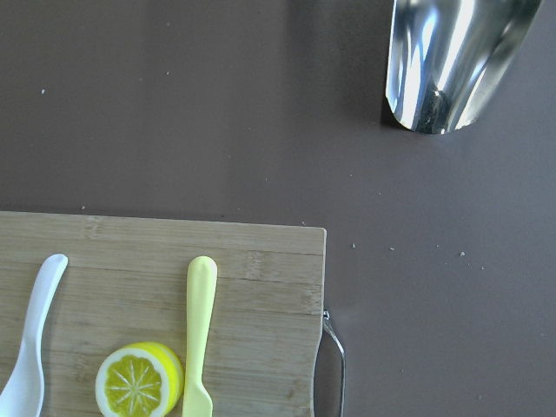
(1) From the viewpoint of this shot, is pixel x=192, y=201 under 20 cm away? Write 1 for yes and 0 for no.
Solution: 0
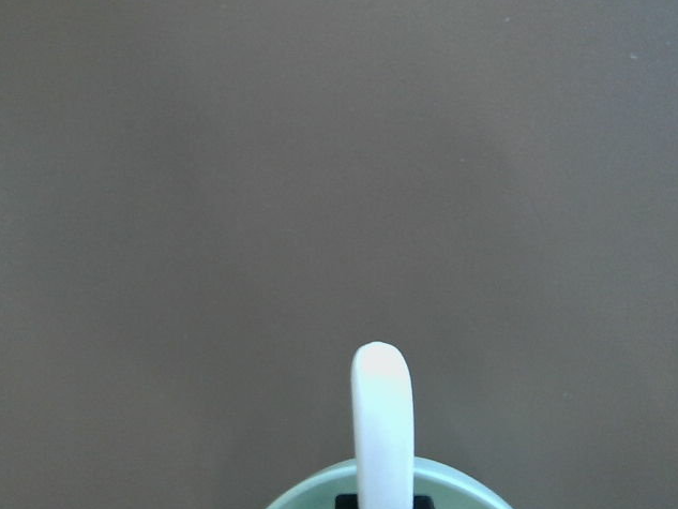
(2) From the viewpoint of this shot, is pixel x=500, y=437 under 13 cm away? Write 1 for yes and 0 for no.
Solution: 0
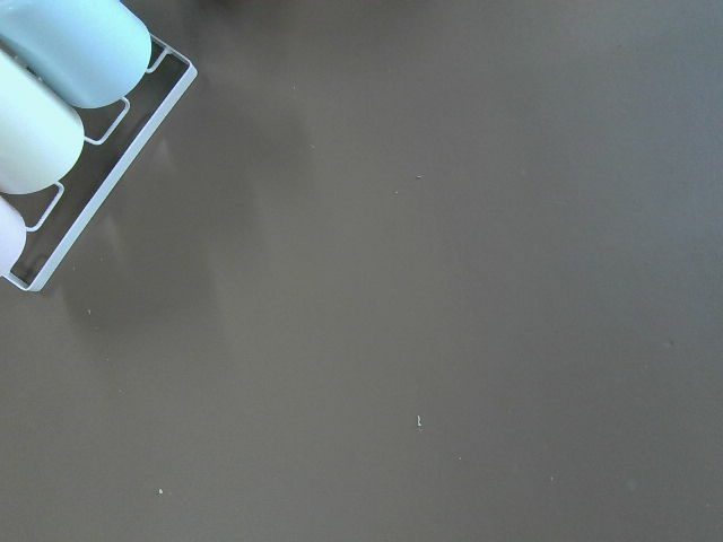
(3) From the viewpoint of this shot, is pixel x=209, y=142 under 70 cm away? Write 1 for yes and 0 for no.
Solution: 1
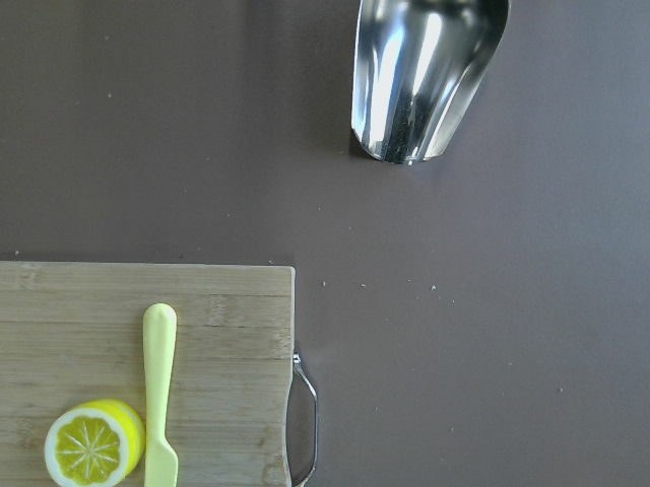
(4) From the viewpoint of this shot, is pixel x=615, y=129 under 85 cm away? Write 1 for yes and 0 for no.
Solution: 1
